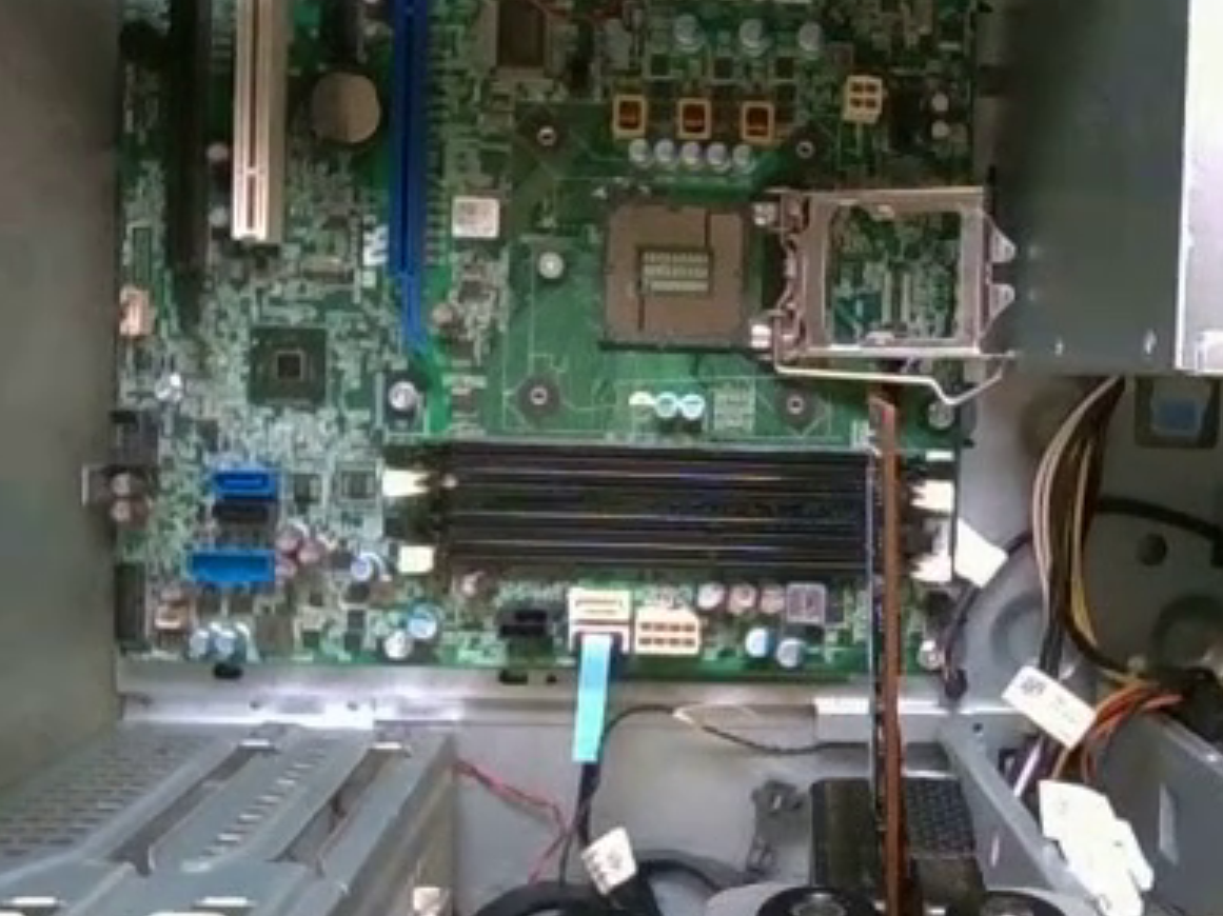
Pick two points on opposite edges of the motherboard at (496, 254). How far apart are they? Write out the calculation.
Physical span ≈ 24.7 cm
Edges: (122, 233), (993, 283)
Span in the image = sqrt((993 - 122)^2 + (283 - 233)^2) = 872 px
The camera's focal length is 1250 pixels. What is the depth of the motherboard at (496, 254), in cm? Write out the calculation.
Depth = focal length * physical span / span in the image = 1250 * 24.7 / 872 = 35.4 cm
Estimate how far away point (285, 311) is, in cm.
35.8
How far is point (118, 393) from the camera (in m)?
0.356
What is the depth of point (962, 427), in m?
0.382
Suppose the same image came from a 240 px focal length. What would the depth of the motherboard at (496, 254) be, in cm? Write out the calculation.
Depth = focal length * physical span / span in the image = 240 * 24.7 / 872 = 6.8 cm
